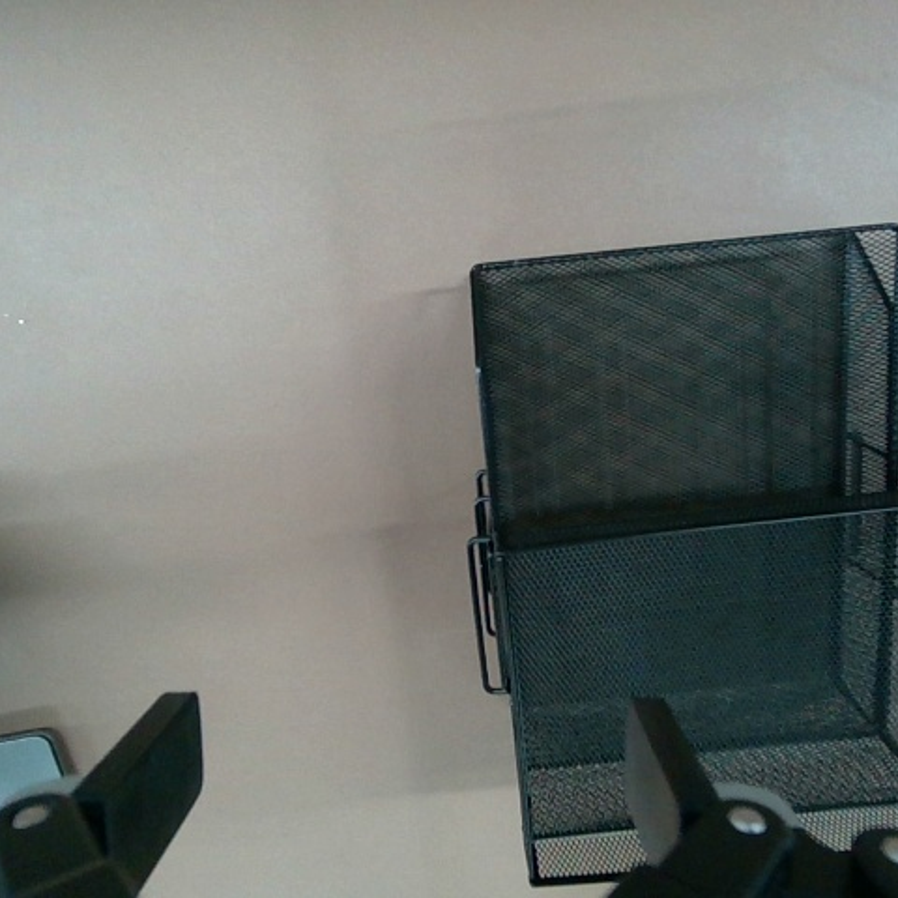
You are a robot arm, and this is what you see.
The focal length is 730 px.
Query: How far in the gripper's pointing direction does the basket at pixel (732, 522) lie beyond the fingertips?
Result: 178 mm
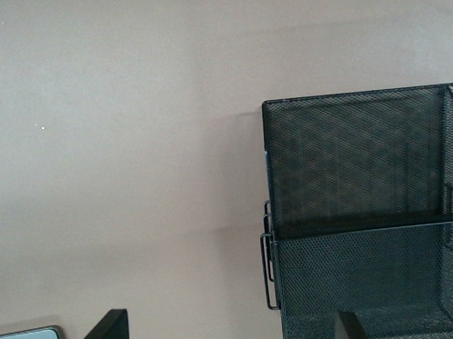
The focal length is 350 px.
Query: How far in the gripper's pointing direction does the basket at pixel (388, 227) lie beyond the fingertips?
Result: 175 mm
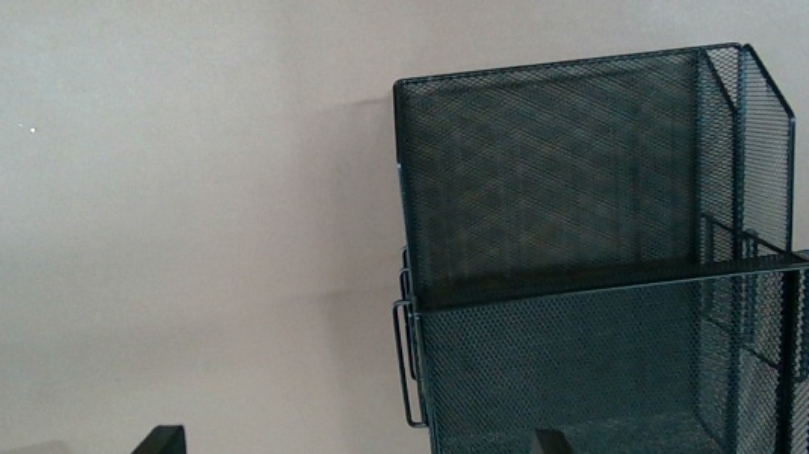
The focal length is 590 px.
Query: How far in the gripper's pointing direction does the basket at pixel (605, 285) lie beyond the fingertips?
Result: 187 mm
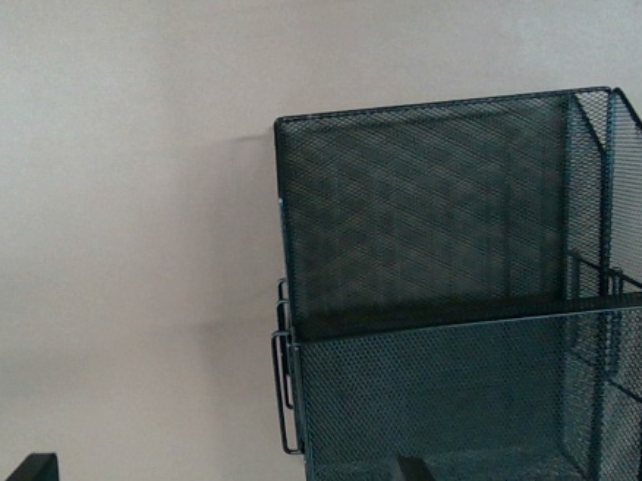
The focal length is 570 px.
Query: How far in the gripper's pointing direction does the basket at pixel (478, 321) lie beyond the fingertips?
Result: 176 mm
